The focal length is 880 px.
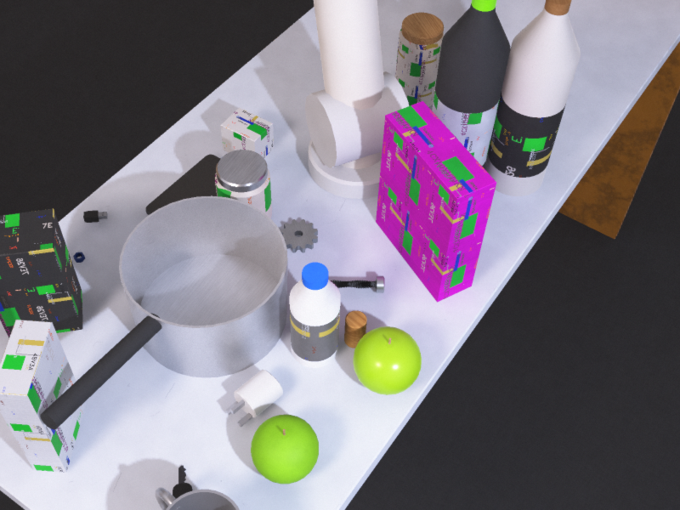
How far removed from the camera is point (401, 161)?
109.7cm

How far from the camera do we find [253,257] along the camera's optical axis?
1.18 meters

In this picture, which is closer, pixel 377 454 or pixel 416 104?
pixel 377 454

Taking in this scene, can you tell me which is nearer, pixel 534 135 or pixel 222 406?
pixel 222 406

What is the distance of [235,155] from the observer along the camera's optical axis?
1.19 meters

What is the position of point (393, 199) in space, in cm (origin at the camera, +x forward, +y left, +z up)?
(116.2, -7.1, 7.3)

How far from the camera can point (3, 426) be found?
40.88 inches

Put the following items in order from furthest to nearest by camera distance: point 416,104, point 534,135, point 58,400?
point 534,135 > point 416,104 > point 58,400

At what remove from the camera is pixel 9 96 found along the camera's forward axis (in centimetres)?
247.6

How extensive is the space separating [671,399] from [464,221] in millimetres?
1112

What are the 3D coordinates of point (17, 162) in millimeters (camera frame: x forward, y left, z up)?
(2318, 847, 242)

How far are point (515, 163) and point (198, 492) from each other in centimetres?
63.5

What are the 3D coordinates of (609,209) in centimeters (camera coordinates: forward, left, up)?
(215.3, -65.8, 11.1)

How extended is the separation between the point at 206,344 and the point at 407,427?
936mm

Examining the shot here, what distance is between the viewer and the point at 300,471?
0.96 meters

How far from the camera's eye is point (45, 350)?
2.973 ft

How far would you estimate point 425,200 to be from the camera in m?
1.08

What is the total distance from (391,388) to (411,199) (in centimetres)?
24.2

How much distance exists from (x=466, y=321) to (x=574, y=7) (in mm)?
724

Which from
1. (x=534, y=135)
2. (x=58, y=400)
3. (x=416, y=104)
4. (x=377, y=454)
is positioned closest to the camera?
(x=58, y=400)

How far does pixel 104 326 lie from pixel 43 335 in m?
0.22

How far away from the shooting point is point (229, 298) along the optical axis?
1155 mm
